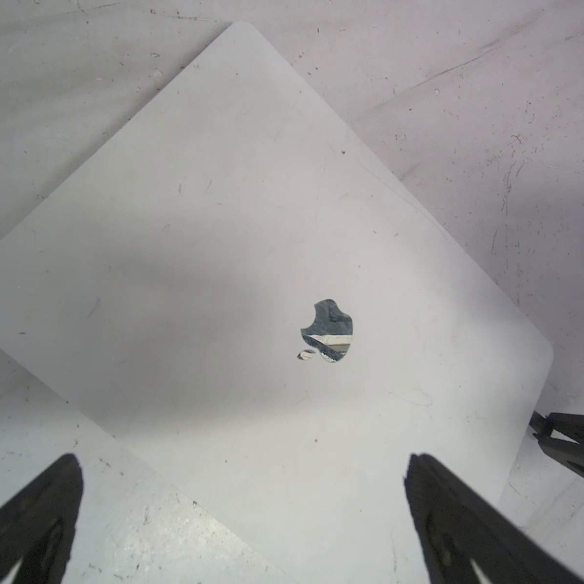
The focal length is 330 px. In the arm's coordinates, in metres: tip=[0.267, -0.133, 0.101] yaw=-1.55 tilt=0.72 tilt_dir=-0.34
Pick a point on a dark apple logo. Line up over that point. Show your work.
Dark apple logo: pixel (327, 335)
Where the gripper would land: (208, 426)
Offset right in the image ≈ 0.066 m
Offset up in the image ≈ 0.043 m
Image right, in the arm's axes = (cos(yaw), sin(yaw)) = (cos(-1.55), sin(-1.55)) = (0.021, -1.000)
Image up, in the arm's axes = (-sin(yaw), cos(yaw)) = (1.000, 0.021)
Move = offset right · image right + offset up · image up = 0.066 · (0.021, -1.000) + 0.043 · (1.000, 0.021) = (0.044, -0.065) m
Target = tip + move = (0.267, -0.133) + (0.044, -0.065) = (0.311, -0.198) m
Length of the move = √(0.044² + (-0.065)²) = 0.078 m
Lined up already (within 0.02 m)? 0.078 ≥ 0.02, so no
